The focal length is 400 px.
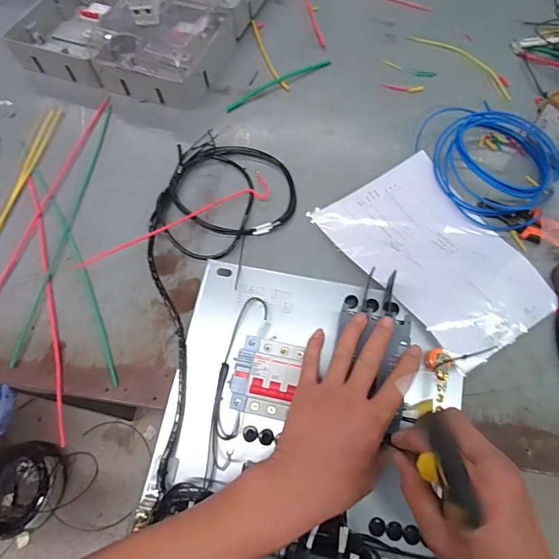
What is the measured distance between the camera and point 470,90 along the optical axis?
67.4 centimetres

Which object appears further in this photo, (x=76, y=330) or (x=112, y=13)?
(x=112, y=13)

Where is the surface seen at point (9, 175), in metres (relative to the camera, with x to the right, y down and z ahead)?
(-0.413, -0.162, 0.637)

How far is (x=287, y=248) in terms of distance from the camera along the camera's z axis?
1.825ft

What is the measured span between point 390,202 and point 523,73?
0.400m

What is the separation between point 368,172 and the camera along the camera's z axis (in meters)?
0.612

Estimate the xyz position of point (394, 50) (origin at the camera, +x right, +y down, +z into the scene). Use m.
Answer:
(0.217, -0.432, 0.731)

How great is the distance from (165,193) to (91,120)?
21.9 cm

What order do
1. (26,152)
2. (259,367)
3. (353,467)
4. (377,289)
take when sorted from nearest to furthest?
1. (353,467)
2. (259,367)
3. (377,289)
4. (26,152)

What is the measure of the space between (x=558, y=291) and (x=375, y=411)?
343 millimetres

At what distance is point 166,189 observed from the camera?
603mm

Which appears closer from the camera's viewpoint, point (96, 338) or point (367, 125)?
point (96, 338)

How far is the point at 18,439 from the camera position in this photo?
1058 mm

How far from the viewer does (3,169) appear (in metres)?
0.642

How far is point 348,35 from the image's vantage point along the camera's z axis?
29.44 inches

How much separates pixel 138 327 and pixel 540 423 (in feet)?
1.622

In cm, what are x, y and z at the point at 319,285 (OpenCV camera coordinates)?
(5.1, 0.7, 49.8)

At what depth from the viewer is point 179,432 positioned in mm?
471

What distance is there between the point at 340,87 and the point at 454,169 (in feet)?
0.840

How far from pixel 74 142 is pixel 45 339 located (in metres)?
0.332

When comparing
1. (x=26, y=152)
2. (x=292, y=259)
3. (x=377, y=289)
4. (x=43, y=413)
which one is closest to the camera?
(x=377, y=289)

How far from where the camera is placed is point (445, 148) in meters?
0.591

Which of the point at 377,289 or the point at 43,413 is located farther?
the point at 43,413
